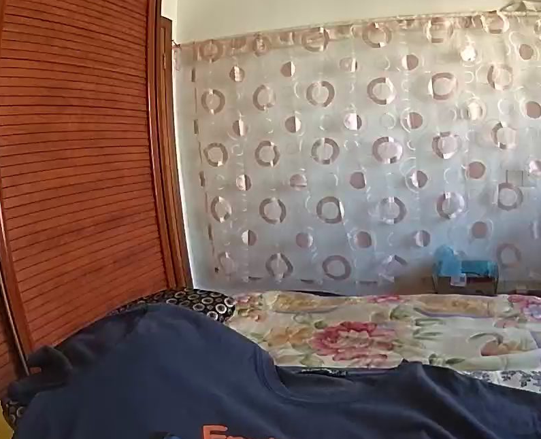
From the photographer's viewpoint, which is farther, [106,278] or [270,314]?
[270,314]

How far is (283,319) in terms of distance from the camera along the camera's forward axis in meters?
1.414

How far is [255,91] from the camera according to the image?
2.282m

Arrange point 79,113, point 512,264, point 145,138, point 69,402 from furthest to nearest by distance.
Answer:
point 512,264 → point 145,138 → point 79,113 → point 69,402

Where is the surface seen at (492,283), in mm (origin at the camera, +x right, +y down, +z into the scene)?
(1013, 266, 1731)

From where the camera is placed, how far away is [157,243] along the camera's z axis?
1.447 metres

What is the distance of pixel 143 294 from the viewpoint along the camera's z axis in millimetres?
1340

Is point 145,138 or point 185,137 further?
point 185,137

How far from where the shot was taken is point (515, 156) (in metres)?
1.837

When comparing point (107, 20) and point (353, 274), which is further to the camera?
point (353, 274)

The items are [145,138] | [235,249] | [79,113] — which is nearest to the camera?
[79,113]

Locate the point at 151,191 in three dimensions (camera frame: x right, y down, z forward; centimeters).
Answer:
(-41.5, -11.1, 143.3)

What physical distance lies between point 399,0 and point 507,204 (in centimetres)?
123.1

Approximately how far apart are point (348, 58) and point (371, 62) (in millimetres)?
125

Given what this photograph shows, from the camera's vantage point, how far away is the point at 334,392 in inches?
17.13

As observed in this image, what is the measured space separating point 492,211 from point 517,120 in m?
0.499

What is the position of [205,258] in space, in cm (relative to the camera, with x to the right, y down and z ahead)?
(-39.4, 22.3, 251.9)

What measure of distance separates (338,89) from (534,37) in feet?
3.511

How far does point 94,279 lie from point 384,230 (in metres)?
1.477

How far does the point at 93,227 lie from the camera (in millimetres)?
1153

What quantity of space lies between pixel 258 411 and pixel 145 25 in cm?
140.4

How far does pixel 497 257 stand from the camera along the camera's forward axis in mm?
1918

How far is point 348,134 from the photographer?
213.3 centimetres
